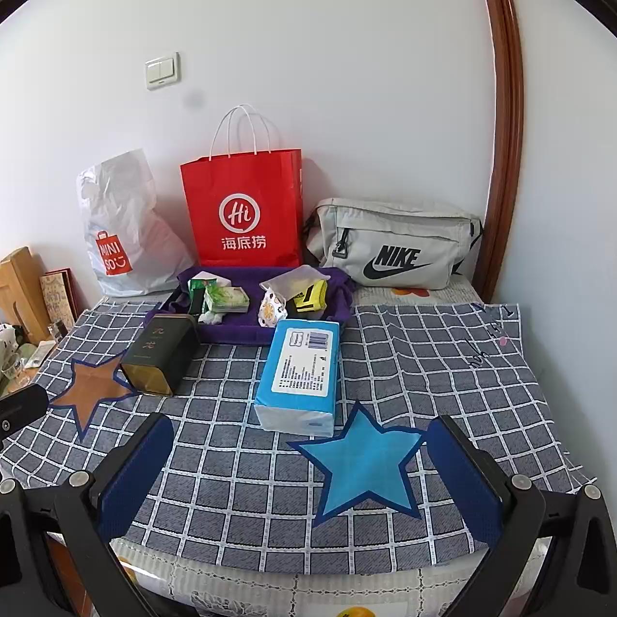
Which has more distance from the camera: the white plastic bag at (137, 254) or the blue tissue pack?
the white plastic bag
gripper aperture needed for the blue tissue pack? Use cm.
8.8 cm
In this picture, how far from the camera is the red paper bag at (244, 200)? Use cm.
54.0 cm
